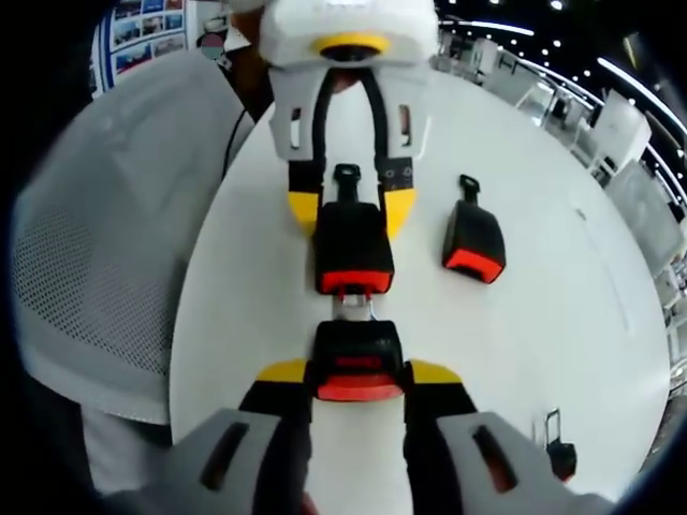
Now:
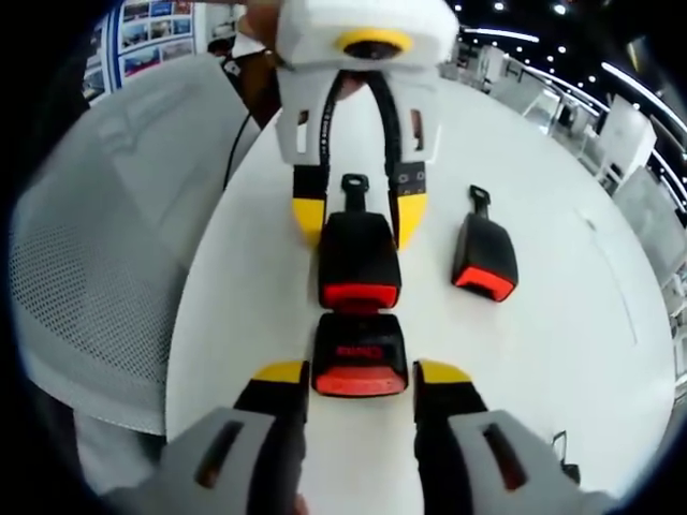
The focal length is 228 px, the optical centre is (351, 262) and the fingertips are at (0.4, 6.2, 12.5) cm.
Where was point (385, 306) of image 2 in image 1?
[379, 291]
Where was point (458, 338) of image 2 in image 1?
[449, 318]
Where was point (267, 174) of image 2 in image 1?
[263, 166]
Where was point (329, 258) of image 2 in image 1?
[324, 247]
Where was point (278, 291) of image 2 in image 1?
[277, 280]
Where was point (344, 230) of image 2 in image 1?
[337, 220]
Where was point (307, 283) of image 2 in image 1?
[304, 272]
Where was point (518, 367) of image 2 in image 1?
[507, 347]
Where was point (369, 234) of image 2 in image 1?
[362, 223]
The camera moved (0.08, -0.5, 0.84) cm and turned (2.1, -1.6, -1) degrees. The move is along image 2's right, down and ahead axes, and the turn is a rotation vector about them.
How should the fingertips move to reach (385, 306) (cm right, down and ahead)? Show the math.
In image 1: (379, 291)
Lens distortion: small
Corrected for the turn = (379, 291) rotated by (-2.1, 1.6, 1) degrees = (385, 300)
Parallax in y = 300 − 306 = -6 px, too small to triangulate
Depth by eye ≈ 13.7 cm
Right of the camera = (x − centre x) × depth / focal length = (385 − 351) × 13.7 / 228 = 2.0 cm
Down from the camera = (y − centre y) × depth / focal length = (306 − 262) × 13.7 / 228 = 2.6 cm
Offset = (right, down, depth) − fingertips = (2.0, 2.6, 13.7) − (0.4, 6.2, 12.5) = (1.6, -3.6, 1.2) cm
Would closing now pinch that exact spot? no
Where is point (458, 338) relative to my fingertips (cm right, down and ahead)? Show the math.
In image 1: (449, 318)
Lens distortion: too large to triangulate
Depth by eye ≈ 13.8 cm
Right of the camera ≈ 7.4 cm
Down from the camera ≈ 5.2 cm
Offset = (right, down, depth) − fingertips = (7.4, 5.2, 13.8) − (0.4, 6.2, 12.5) = (7.0, -1.0, 1.3) cm
Would closing now pinch that exact spot? no
